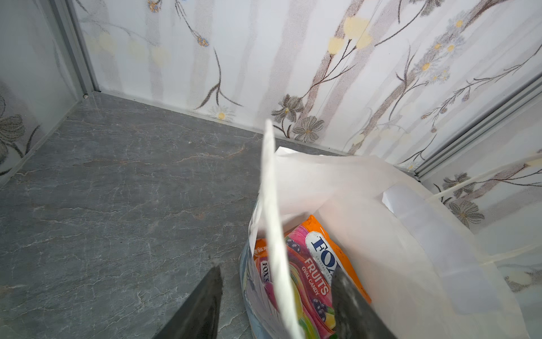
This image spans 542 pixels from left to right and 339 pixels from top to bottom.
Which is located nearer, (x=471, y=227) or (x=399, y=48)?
(x=399, y=48)

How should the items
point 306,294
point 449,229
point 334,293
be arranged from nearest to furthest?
point 334,293
point 449,229
point 306,294

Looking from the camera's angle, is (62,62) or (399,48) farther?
(399,48)

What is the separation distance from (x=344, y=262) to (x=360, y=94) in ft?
1.573

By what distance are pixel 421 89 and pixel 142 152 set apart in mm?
786

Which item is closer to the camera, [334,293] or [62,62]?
[334,293]

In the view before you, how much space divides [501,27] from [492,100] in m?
0.262

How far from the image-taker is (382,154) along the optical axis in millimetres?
780

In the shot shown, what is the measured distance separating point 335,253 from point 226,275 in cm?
18.7

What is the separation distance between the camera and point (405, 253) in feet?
0.763

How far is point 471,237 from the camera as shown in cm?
18.5

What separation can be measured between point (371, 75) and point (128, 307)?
694 mm

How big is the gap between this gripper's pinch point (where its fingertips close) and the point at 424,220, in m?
0.202

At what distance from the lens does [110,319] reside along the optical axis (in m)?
0.246

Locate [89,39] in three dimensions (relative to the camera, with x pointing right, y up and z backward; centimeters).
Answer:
(-40.3, 25.6, -40.4)

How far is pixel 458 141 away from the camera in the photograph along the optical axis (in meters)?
0.736

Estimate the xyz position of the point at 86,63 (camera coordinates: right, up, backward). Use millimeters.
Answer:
(-428, 218, -424)

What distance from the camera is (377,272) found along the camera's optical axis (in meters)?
0.263

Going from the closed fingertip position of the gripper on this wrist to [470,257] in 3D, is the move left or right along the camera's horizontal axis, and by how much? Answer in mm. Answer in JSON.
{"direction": "right", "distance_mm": 182}

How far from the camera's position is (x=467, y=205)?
2.302 feet

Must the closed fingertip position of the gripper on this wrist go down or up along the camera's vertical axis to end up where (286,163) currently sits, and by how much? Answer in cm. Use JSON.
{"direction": "up", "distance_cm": 5.5}

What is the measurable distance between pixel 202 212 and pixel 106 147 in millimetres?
227

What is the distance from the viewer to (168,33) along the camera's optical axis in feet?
1.354

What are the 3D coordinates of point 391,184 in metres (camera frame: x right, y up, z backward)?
(0.134, -0.018, -0.221)

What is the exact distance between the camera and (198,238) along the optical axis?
0.342 metres

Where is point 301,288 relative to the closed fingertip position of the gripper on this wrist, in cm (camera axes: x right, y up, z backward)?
(3.3, -9.6, -15.2)

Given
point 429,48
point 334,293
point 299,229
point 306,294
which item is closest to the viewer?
point 334,293
